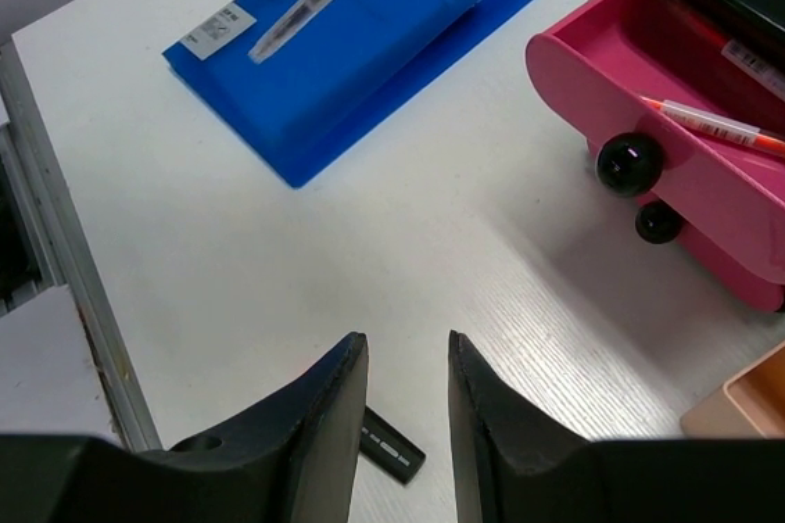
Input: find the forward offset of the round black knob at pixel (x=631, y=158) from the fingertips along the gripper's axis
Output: 122 millimeters
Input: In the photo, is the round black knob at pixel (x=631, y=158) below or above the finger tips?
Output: above
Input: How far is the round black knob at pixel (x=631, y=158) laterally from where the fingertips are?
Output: right by 98 millimeters
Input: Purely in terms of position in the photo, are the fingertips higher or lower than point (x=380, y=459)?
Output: higher
